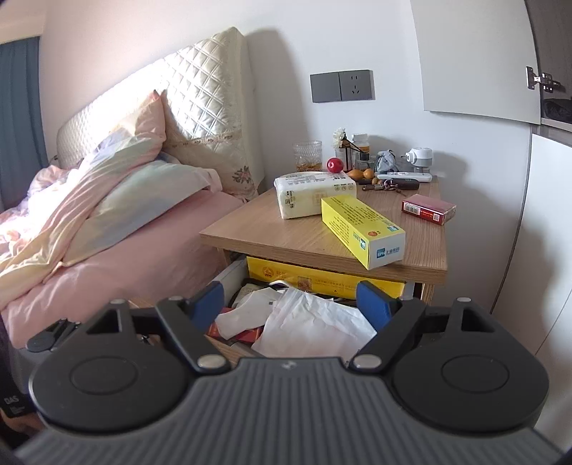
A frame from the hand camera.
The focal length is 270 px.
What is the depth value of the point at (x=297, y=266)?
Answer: About 17.4 in.
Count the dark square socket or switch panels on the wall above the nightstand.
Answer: There are two dark panels on the wall.
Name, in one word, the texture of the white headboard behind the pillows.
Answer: Quilted
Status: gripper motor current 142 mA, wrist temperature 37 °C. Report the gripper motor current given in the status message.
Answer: The gripper motor current is 142 mA.
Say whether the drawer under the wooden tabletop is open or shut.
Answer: open
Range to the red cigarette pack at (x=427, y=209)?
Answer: About 15.6 in.
